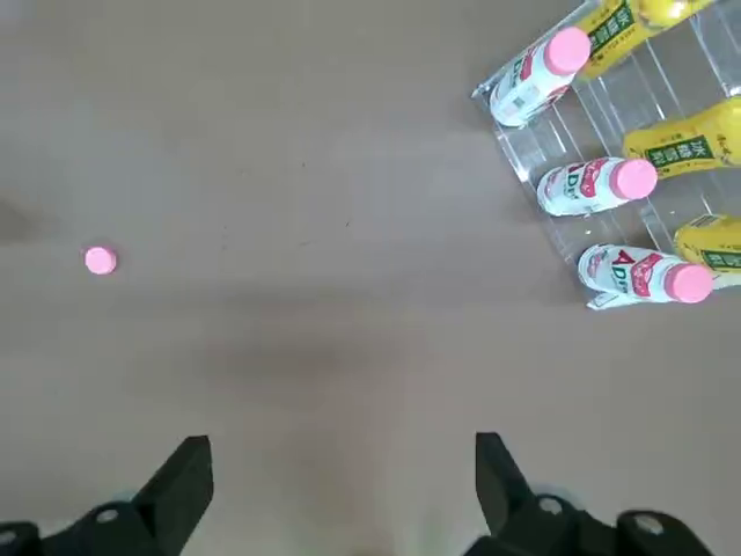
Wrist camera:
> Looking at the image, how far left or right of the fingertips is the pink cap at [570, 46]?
19.4 cm right
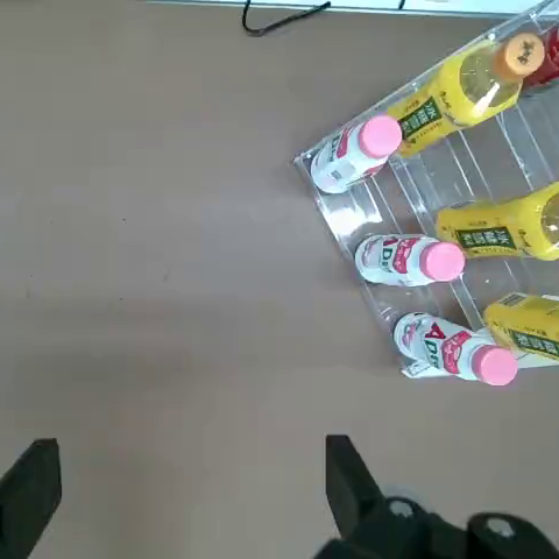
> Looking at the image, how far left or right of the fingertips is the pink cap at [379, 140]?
16.1 cm right
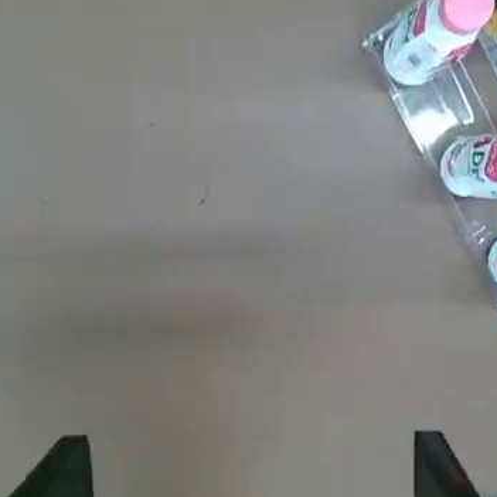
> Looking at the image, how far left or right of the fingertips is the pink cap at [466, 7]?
14.3 cm right
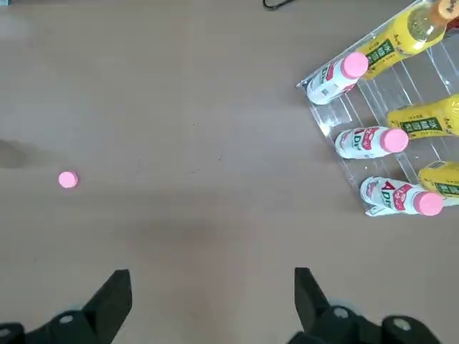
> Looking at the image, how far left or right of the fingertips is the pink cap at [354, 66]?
20.6 cm right
